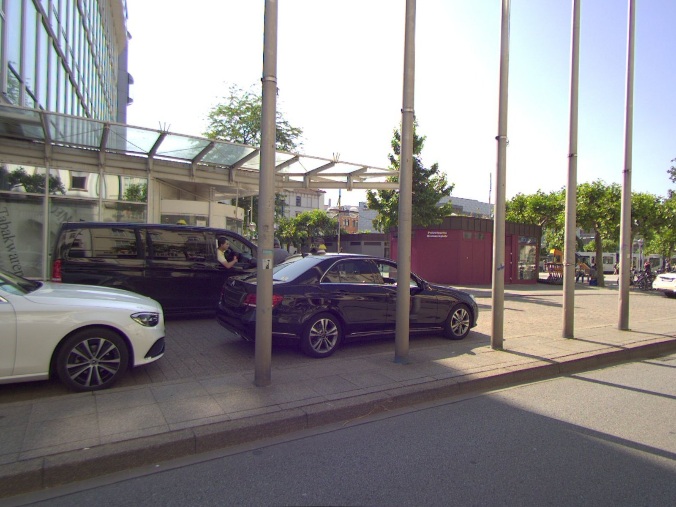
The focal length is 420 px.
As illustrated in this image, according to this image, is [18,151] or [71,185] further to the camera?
[71,185]

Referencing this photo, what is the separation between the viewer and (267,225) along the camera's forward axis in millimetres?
4441

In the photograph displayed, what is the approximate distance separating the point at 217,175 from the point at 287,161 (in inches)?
97.4

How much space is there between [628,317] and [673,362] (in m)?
3.95

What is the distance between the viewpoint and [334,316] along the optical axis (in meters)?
6.09

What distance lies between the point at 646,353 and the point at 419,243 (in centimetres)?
1443

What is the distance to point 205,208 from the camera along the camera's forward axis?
1370 centimetres

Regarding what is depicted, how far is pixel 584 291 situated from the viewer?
18.3m

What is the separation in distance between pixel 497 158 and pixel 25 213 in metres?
12.2

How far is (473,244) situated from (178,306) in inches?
675

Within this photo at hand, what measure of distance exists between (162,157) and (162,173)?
47 centimetres

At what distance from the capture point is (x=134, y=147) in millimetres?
12290

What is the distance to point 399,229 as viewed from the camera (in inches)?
216

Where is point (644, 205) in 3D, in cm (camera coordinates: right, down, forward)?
(1654, -252, 2317)

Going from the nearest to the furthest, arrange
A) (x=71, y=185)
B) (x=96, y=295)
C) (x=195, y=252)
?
1. (x=96, y=295)
2. (x=195, y=252)
3. (x=71, y=185)

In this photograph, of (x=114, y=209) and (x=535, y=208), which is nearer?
(x=114, y=209)

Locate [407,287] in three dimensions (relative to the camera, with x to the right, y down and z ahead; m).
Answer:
(0.86, 0.41, 5.27)

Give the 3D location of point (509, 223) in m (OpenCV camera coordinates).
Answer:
(9.56, -1.59, 23.61)

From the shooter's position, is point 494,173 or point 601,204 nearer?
point 494,173

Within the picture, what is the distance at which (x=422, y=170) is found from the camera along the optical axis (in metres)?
18.2

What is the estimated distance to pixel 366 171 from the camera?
15020mm

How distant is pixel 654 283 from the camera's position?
19604mm

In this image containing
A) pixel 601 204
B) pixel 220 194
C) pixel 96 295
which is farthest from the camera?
pixel 601 204
